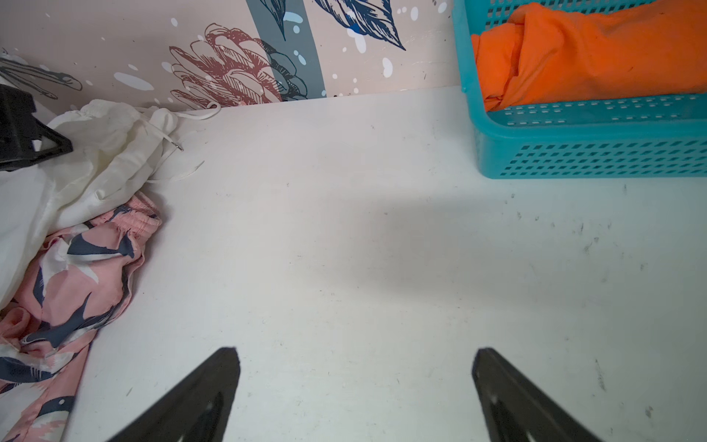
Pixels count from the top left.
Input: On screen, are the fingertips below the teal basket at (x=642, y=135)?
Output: yes
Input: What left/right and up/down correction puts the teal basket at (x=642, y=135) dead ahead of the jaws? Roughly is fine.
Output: right by 23 centimeters and up by 5 centimeters
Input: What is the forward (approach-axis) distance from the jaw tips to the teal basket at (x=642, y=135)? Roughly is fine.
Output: ~15 centimeters
